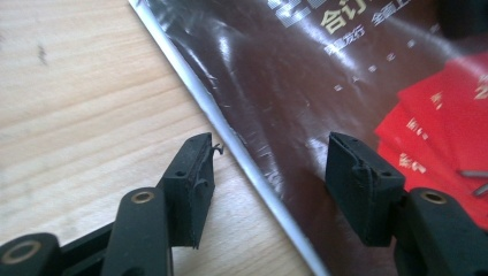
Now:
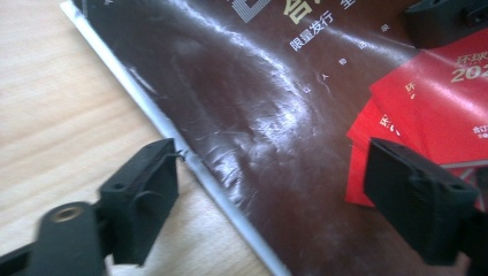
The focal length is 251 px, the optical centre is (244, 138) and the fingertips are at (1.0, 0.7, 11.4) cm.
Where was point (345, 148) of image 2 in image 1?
[373, 144]
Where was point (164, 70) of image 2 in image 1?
[214, 60]
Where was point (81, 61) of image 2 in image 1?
[138, 36]
